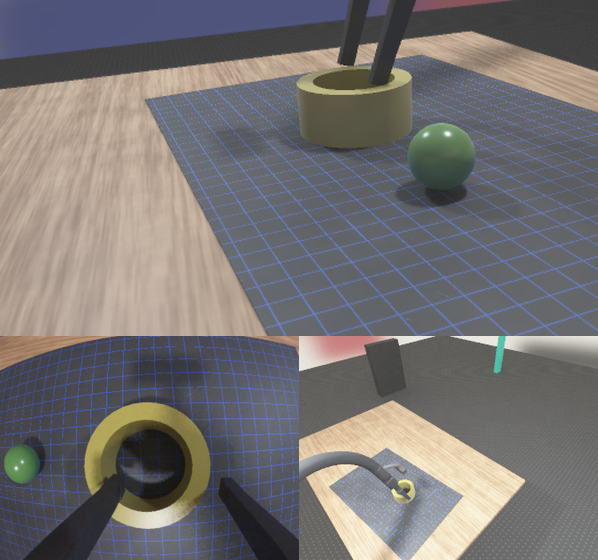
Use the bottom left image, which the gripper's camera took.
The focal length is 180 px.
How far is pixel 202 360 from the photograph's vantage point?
0.191m

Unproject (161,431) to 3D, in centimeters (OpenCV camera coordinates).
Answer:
(1.3, -1.8, 18.9)

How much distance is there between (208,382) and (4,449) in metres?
0.304

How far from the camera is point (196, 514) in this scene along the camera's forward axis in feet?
0.594

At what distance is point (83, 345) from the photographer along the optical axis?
0.206 m

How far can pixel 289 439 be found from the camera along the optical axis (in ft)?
0.575

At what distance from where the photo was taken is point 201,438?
13.8cm

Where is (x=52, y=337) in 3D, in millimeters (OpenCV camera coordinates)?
(-160, -176, 215)

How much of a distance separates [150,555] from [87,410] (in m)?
0.187

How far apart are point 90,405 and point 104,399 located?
0.018 m

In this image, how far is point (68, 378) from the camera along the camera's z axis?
20.4 centimetres

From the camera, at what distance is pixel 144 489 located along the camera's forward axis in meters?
0.187

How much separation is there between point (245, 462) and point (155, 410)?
12.1cm

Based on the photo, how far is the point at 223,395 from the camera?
0.610 feet

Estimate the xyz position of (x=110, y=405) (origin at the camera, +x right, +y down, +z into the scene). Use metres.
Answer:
(-0.045, -0.048, 0.196)

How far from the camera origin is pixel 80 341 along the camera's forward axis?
208 millimetres
